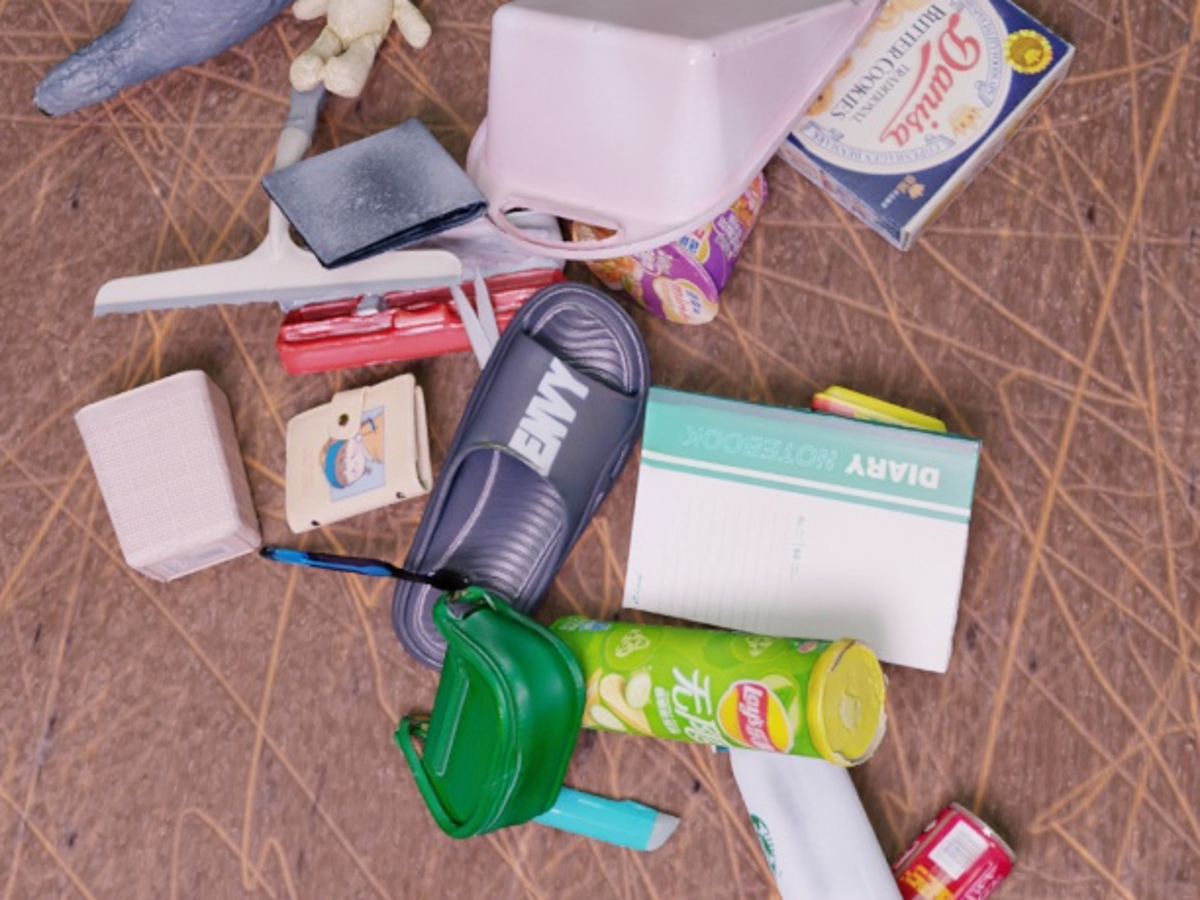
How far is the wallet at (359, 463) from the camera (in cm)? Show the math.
Opposite edges: (285, 473), (428, 430)
Actual span ≈ 9.9 cm
Apparent span = √((428 - 285)² + (473 - 430)²) = 149 px
Focal length ≈ 1800 px
Depth = focal length × actual span / apparent span = 1800 × 9.9 / 149 = 119.6 cm
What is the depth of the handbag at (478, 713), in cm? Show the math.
Opposite edges: (473, 587), (473, 837)
Actual span ≈ 15.3 cm
Apparent span = 837 - 587 = 250 px
Depth = focal length × actual span / apparent span = 1800 × 15.3 / 250 = 110.2 cm
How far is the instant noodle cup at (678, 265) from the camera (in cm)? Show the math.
Opposite edges: (570, 236), (767, 184)
Actual span ≈ 13.6 cm
Apparent span = √((767 - 570)² + (236 - 184)²) = 204 px
Depth = focal length × actual span / apparent span = 1800 × 13.6 / 204 = 120.0 cm
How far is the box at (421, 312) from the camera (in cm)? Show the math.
Opposite edges: (285, 369), (562, 231)
Actual span ≈ 20.9 cm
Apparent span = √((562 - 285)² + (369 - 231)²) = 309 px
Depth = focal length × actual span / apparent span = 1800 × 20.9 / 309 = 121.7 cm
